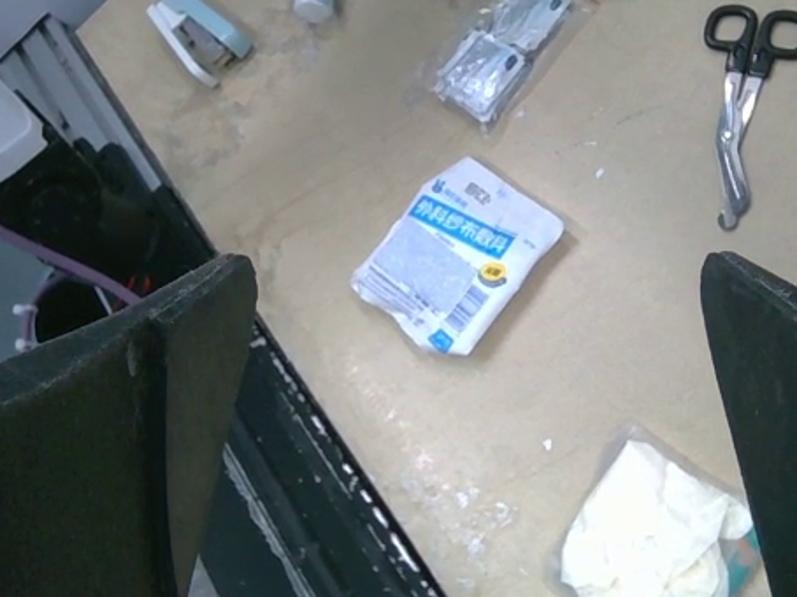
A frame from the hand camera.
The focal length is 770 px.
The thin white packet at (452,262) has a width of 10.9 cm.
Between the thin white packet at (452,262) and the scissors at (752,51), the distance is 22.6 cm.
